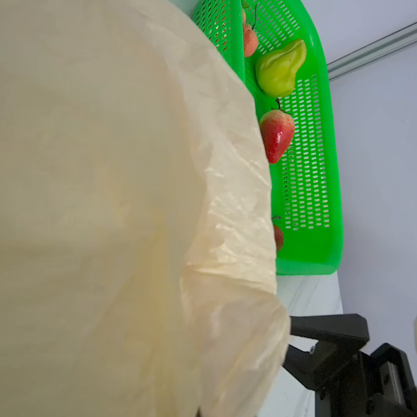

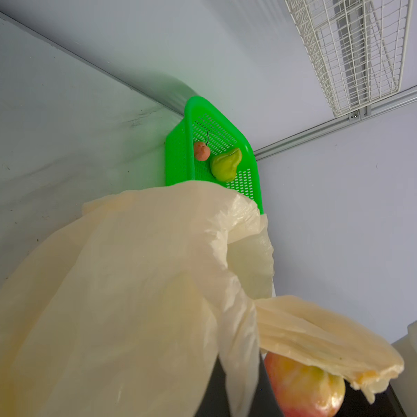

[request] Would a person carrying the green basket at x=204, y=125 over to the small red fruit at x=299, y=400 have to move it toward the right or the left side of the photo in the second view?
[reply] right
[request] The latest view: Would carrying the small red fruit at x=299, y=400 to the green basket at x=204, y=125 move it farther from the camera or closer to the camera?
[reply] farther
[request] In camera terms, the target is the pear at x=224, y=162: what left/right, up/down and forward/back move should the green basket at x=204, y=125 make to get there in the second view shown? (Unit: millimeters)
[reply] right by 40, down by 65, forward by 64
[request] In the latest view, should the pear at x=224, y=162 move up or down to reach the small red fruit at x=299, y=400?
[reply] down
